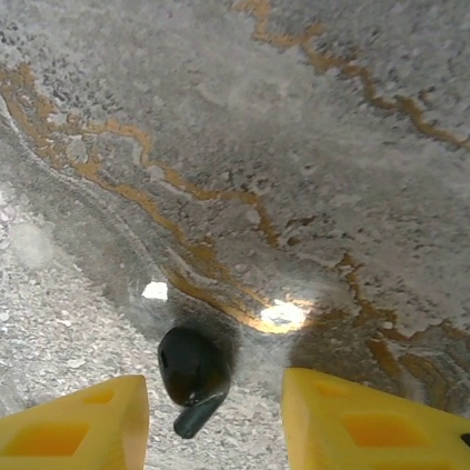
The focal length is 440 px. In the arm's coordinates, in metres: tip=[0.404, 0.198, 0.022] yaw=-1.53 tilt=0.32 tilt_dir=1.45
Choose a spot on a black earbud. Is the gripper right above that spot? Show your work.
Black earbud: pixel (193, 366)
Spot straight below the gripper: (214, 391)
Offset right in the picture ≈ -0.004 m
Offset up in the picture ≈ 0.006 m
Picture right, in the arm's axes = (cos(yaw), sin(yaw)) = (cos(-1.53), sin(-1.53)) = (0.041, -0.999)
Picture up, in the arm's axes = (-sin(yaw), cos(yaw)) = (0.999, 0.041)
Move = offset right × picture right + offset up × picture up = -0.004 × (0.041, -0.999) + 0.006 × (0.999, 0.041) = (0.006, 0.004) m
Target = tip + move = (0.404, 0.198) + (0.006, 0.004) = (0.410, 0.202) m
Length of the move = √(0.006² + 0.004²) = 0.007 m
Lined up (within 0.02 m)? 0.007 < 0.02, so yes
